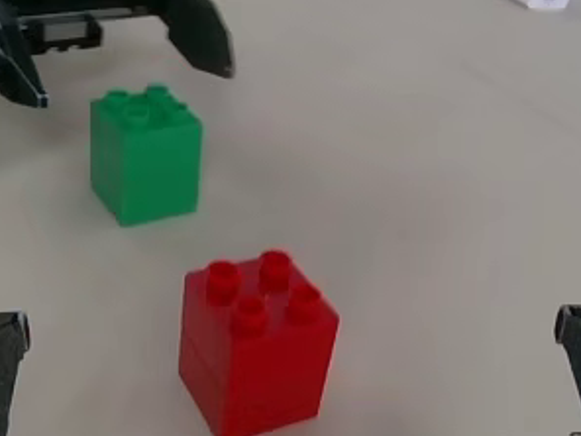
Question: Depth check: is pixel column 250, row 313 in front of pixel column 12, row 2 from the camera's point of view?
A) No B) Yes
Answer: B)

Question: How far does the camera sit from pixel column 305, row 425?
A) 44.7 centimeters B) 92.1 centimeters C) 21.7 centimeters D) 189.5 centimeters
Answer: C)

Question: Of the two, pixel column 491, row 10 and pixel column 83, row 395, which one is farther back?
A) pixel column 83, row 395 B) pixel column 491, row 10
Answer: B)

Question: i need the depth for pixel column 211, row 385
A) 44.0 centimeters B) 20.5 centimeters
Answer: B)

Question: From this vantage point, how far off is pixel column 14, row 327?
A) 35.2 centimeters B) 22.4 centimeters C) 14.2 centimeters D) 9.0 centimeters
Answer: D)

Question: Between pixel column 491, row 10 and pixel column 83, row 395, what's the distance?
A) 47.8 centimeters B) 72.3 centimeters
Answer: A)

